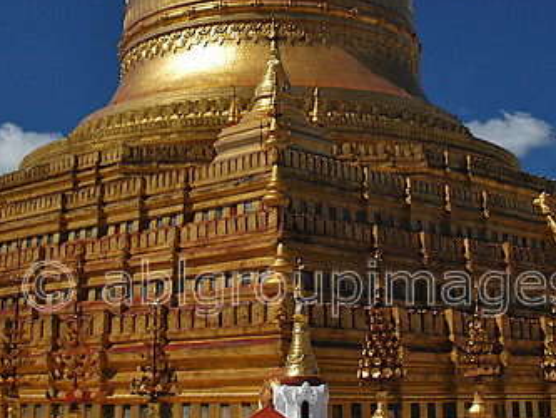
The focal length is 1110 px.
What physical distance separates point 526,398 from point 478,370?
6.22 meters

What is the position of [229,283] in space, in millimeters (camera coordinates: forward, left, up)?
(27631, 1190, -1814)

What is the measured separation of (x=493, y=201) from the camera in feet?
113

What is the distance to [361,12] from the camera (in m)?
42.0

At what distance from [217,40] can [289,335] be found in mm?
18506

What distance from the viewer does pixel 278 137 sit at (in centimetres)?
2944

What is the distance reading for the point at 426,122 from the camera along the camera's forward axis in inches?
1481

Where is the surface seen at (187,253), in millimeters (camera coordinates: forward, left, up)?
(29003, 2336, -1129)

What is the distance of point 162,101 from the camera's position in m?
38.3

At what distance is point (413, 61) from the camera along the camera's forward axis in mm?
44682

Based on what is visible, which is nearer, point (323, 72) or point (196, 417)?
point (196, 417)

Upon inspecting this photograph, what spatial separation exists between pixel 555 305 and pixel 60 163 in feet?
53.6

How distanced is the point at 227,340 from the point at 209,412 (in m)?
1.66

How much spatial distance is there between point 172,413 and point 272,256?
14.3 ft

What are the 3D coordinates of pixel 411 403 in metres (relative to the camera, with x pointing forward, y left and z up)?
(27.10, -3.22, -4.65)

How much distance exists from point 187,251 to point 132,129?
28.8ft

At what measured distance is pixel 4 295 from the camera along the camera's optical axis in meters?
34.0

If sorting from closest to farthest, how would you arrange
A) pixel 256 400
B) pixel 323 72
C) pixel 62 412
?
1. pixel 256 400
2. pixel 62 412
3. pixel 323 72

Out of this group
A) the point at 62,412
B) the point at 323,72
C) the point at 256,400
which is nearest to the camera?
the point at 256,400

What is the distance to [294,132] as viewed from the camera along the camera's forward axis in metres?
30.2

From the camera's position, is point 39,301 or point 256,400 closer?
point 256,400

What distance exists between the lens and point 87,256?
104 ft

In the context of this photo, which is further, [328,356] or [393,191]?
[393,191]
